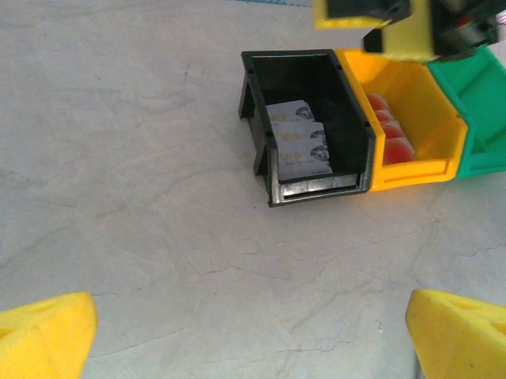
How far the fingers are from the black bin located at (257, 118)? Distance is 0.275 m.
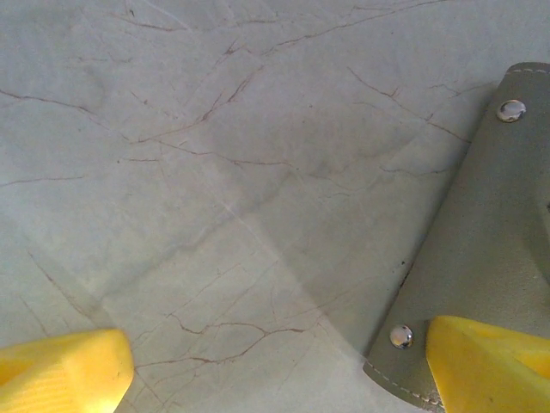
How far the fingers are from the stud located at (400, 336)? Distance is 0.037 m.
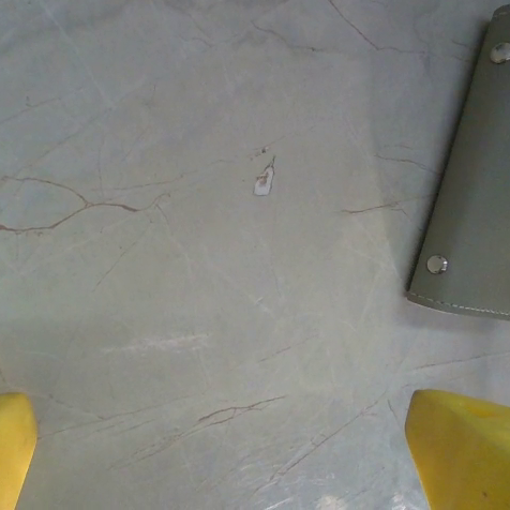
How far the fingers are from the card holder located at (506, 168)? Distance is 0.128 m.
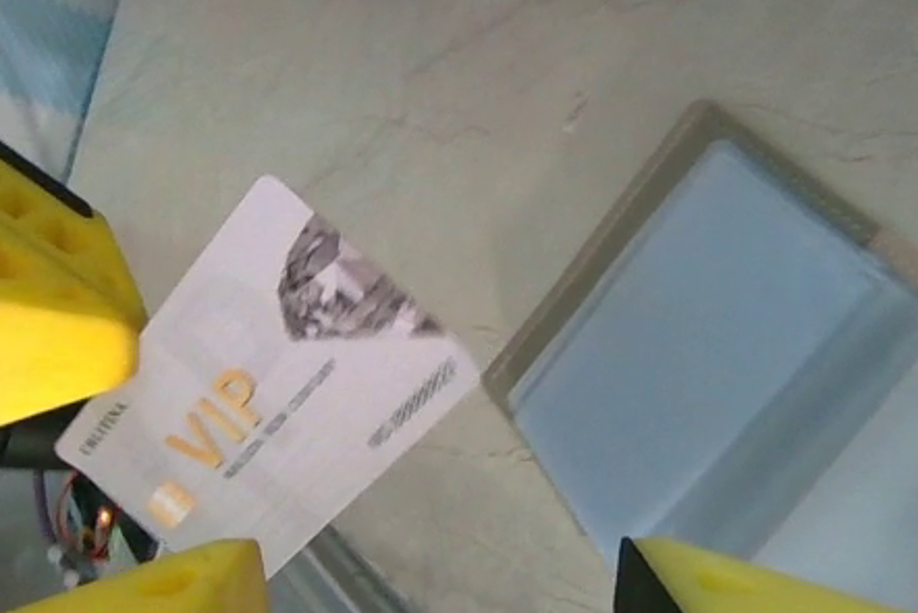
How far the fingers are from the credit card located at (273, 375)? Distance is 0.073 m.
